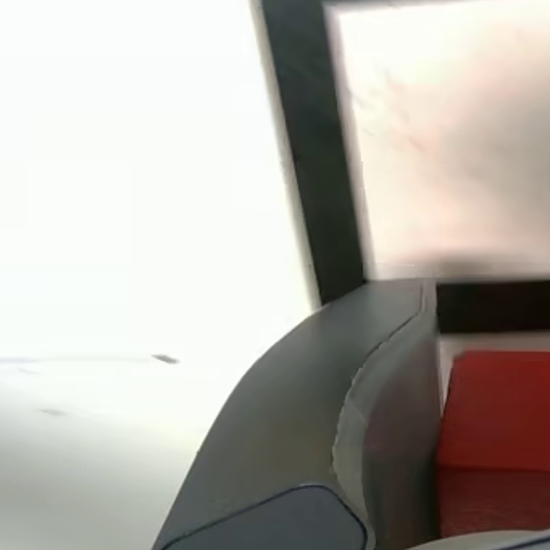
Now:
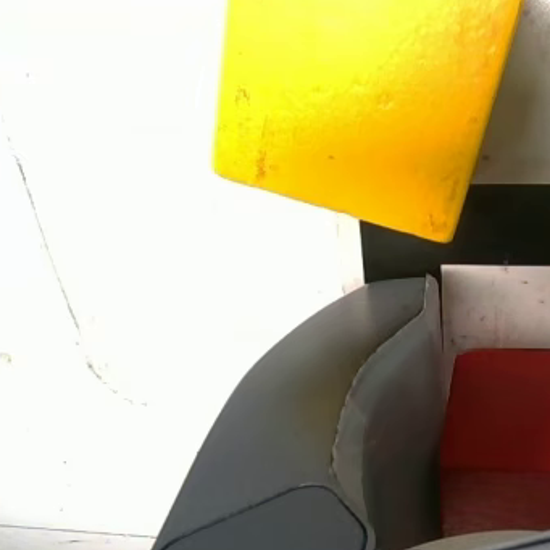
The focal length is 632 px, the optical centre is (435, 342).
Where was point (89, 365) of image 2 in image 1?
[14, 166]
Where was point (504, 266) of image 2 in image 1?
[394, 4]
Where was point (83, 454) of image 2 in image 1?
[22, 270]
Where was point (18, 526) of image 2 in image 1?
out of view
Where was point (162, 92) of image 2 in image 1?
out of view
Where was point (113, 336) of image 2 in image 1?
[32, 130]
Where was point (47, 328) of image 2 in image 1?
out of view
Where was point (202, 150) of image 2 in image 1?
out of view
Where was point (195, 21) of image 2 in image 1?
out of view
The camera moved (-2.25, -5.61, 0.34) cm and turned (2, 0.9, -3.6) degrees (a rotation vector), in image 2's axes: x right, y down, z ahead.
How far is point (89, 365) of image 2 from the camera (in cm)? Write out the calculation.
In image 1: (14, 166)
Lens distortion: too large to triangulate
Estimated depth ≈ 16.9 cm
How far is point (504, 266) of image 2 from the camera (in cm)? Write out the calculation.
In image 1: (394, 4)
Lens distortion: small
Corrected for the turn = (394, 4) rotated by (-2, -0.9, 3.6) degrees = (405, 29)
Shift in y = 29 - 266 = -237 px
Pixels from centre = 29 - 342 = -313 px
Depth = (focal length * move down - pixels from centre * move ahead) / shift = (632 * (-5.61) - (-313) * 0.34) / (-237) = (-3545.52 - (-106.42)) / (-237) = -3439.1 / (-237) = 14.5 cm
